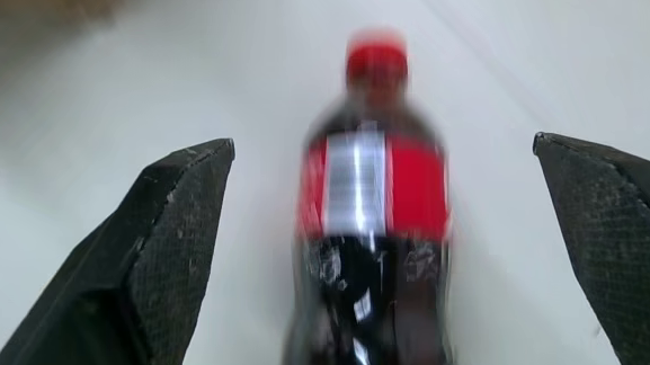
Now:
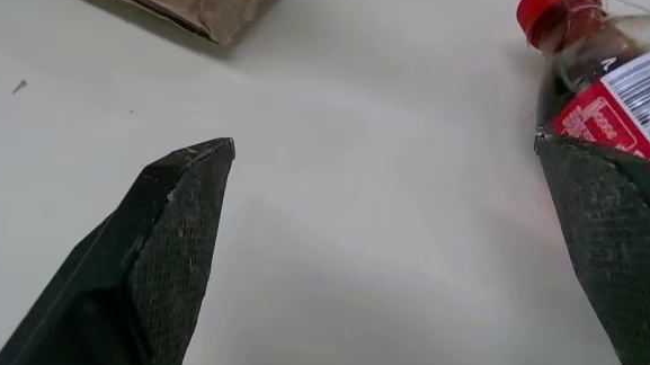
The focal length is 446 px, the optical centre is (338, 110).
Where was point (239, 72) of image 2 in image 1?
[118, 55]
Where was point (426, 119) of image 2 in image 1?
[244, 146]
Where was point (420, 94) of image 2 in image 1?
[253, 123]
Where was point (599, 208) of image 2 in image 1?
on the gripper
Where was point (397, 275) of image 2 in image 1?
hidden
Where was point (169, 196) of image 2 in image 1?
on the gripper
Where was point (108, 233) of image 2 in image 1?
on the gripper
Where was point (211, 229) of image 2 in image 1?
on the gripper
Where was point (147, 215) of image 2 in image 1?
on the gripper
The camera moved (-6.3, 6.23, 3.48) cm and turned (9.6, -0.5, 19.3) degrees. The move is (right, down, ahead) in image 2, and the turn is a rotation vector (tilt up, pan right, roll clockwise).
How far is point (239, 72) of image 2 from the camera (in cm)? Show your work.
Same point in image 1: (118, 55)
Lens distortion: small
With the camera's turn undone = (118, 55) rotated by (-9.6, 0.5, -19.3) degrees = (128, 204)
Shift in y = 204 - 72 = 132 px
Pixels from centre = 204 - 110 = 94 px
Depth = (focal length * move down - pixels from centre * move ahead) / shift = (446 * 6.23 - 94 * 3.48) / 132 = (2778.58 - 327.12) / 132 = 2451.46 / 132 = 18.6 cm
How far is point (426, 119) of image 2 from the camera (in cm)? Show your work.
Same point in image 1: (244, 146)
Lens distortion: small
With the camera's turn undone = (244, 146) rotated by (-9.6, 0.5, -19.3) degrees = (275, 251)
Shift in x = 275 - 426 = -151 px
Pixels from centre = 275 - 338 = -63 px
Depth = (focal length * move right - pixels from centre * move ahead) / shift = (446 * (-6.3) - (-63) * 3.48) / (-151) = (-2809.8 - (-219.24)) / (-151) = -2590.56 / (-151) = 17.2 cm
